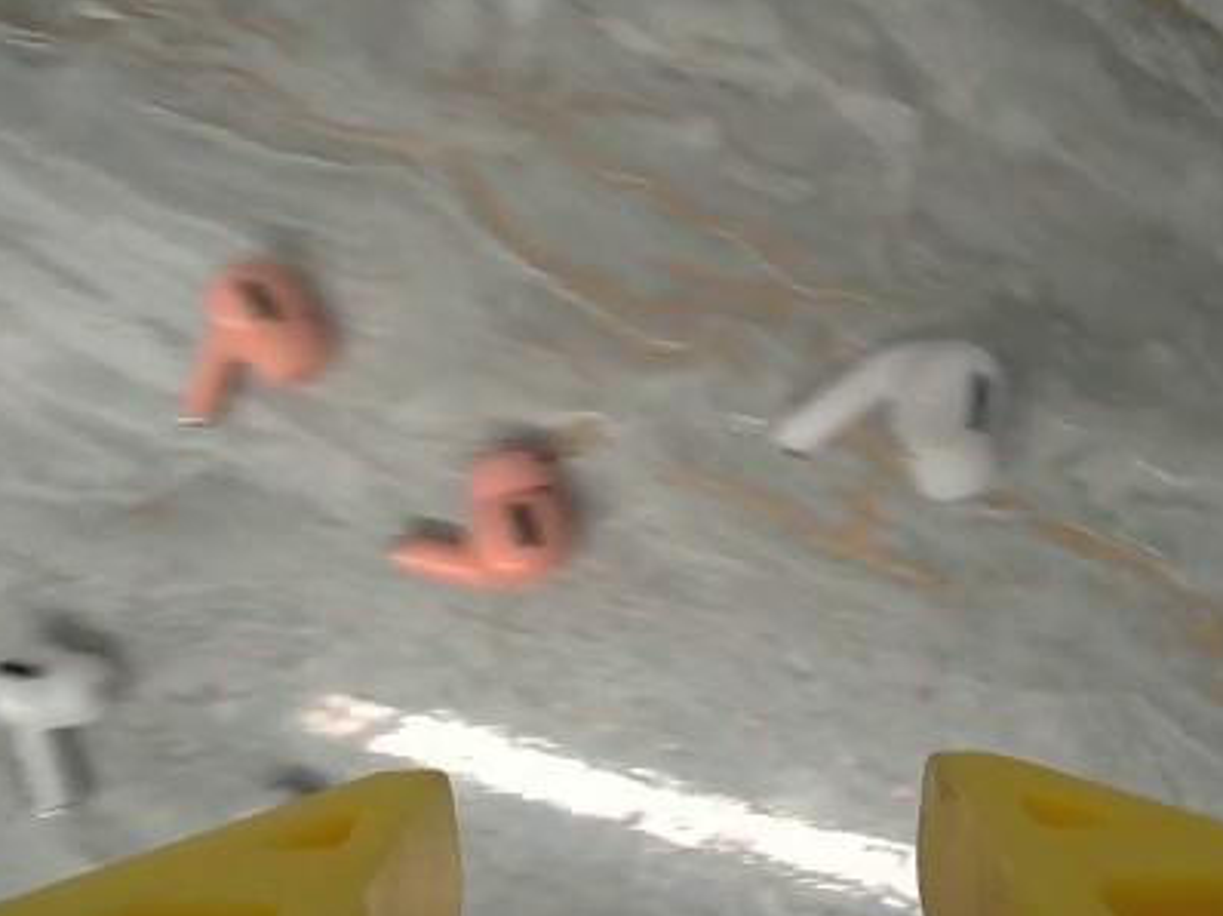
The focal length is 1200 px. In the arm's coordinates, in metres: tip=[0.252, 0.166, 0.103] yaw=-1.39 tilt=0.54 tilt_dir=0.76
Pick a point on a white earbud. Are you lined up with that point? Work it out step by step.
White earbud: at (917, 410)
Where the gripper would land: (872, 599)
Offset right in the picture ≈ 0.009 m
Offset up in the picture ≈ 0.029 m
Picture right, in the arm's axes = (cos(yaw), sin(yaw)) = (cos(-1.39), sin(-1.39)) = (0.180, -0.984)
Picture up, in the arm's axes = (-sin(yaw), cos(yaw)) = (0.984, 0.180)
Move = offset right × picture right + offset up × picture up = 0.009 × (0.180, -0.984) + 0.029 × (0.984, 0.180) = (0.030, -0.004) m
Target = tip + move = (0.252, 0.166) + (0.030, -0.004) = (0.282, 0.162) m
Distance to move = √(0.030² + (-0.004)²) = 0.030 m
Lined up (within 0.02 m)? 0.030 ≥ 0.02, so no
